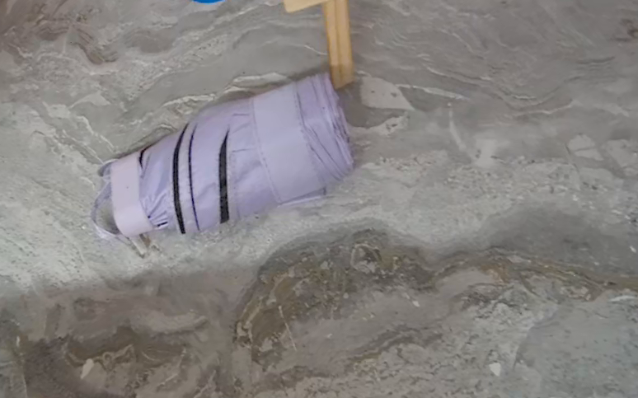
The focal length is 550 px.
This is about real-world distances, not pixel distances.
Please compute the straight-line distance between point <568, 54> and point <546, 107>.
Approximately 3.4 cm
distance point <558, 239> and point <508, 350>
Approximately 6.2 cm
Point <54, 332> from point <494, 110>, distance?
Approximately 31.5 cm
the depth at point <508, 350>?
Approximately 31.3 cm
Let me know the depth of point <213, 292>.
Approximately 34.9 cm
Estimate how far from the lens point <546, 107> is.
Approximately 35.4 cm
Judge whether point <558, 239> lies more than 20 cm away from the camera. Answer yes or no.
Yes
